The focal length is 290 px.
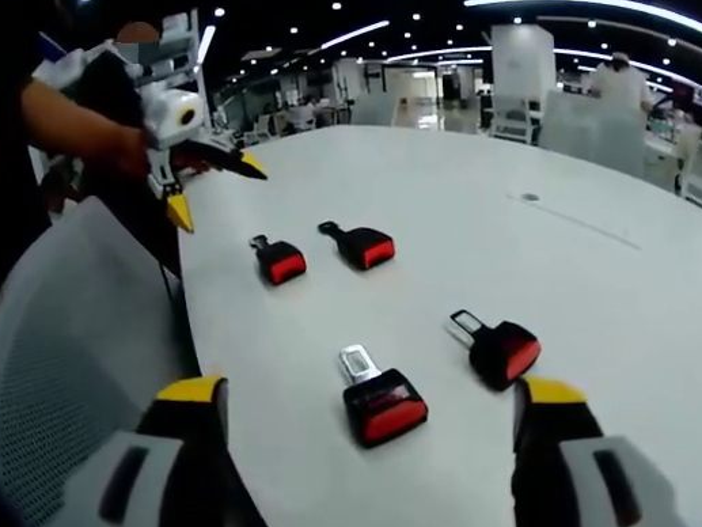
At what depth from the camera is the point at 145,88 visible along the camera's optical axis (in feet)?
0.807

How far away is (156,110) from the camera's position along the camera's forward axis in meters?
0.248

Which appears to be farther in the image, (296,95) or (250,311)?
(296,95)

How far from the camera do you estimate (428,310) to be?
0.922 ft

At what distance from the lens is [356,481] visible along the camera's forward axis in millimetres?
149

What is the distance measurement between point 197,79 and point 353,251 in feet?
7.622

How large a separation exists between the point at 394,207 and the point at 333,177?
0.882 feet

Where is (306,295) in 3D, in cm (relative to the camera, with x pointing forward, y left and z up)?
(32.6, 5.1, -3.7)

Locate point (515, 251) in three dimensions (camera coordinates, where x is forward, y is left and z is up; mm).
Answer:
(346, -224, 15)

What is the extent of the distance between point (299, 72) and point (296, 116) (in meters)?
1.376

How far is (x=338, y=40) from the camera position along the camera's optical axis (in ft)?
15.363

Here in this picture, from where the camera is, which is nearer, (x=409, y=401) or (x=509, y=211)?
(x=409, y=401)

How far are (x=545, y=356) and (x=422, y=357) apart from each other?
0.115 meters

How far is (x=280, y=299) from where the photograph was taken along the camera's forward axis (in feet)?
1.065

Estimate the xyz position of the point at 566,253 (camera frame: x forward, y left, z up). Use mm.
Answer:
(325, -308, 12)

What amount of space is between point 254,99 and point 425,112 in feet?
12.063

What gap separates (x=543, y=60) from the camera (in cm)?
309.3

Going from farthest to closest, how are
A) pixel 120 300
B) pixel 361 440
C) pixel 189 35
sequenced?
pixel 189 35
pixel 120 300
pixel 361 440

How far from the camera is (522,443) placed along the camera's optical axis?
7.1 centimetres

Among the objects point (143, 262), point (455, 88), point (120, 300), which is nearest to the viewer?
point (120, 300)

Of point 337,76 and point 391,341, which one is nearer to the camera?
point 391,341

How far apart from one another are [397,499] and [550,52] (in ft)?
19.672

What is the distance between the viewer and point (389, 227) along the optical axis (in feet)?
1.449
